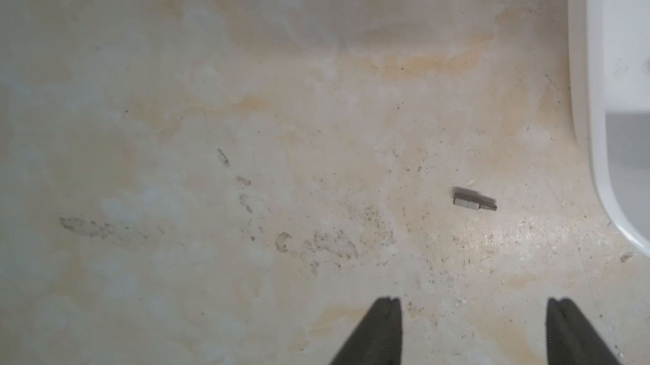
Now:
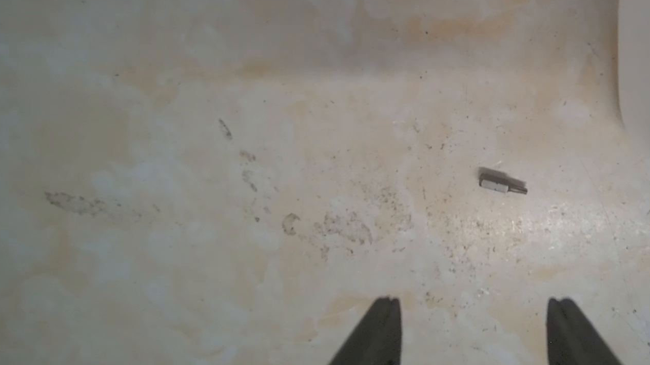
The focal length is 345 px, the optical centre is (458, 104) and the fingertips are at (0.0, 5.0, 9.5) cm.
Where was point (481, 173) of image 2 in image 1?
[455, 192]
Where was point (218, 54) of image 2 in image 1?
[217, 91]
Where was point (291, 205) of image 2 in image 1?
[283, 225]
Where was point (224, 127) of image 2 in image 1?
[222, 155]
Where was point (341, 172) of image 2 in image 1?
[328, 194]
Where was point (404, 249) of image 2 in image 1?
[387, 263]
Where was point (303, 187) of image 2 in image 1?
[294, 208]
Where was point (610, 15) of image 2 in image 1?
[563, 50]
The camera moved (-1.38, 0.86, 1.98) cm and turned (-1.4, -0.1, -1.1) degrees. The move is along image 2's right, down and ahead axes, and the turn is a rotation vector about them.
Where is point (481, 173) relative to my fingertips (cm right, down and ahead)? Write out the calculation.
Same point in image 1: (455, 192)
Lens distortion: small
Without the rotation = (455, 192) rotated by (1.4, 0.1, 1.1) degrees = (454, 183)
Shift in x = 454 − 481 = -27 px
Pixels from centre = 454 − 458 = -4 px
Depth = (focal length × move right − pixels from centre × move ahead) ÷ shift = (345 × (-1.38) − (-4) × 1.98) ÷ (-27) = (-476.1 − (-7.92)) ÷ (-27) = -468.18 ÷ (-27) = 17.3 cm
Right of the camera ≈ 1.1 cm
Down from the camera ≈ 3.2 cm
From the fingertips = (right, down, depth) − fingertips = (1.1, 3.2, 17.3) − (0.0, 5.0, 9.5) = (1.1, -1.8, 7.8) cm
Between the fingers? no
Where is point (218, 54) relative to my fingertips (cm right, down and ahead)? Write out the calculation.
Same point in image 1: (217, 91)
Lens distortion: small, but non-square pixels can throw off triangulation
Depth by eye ≈ 16.3 cm
Right of the camera ≈ -11.4 cm
Down from the camera ≈ -2.2 cm
From the fingertips = (right, down, depth) − fingertips = (-11.4, -2.2, 16.3) − (0.0, 5.0, 9.5) = (-11.4, -7.2, 6.8) cm
Between the fingers? no
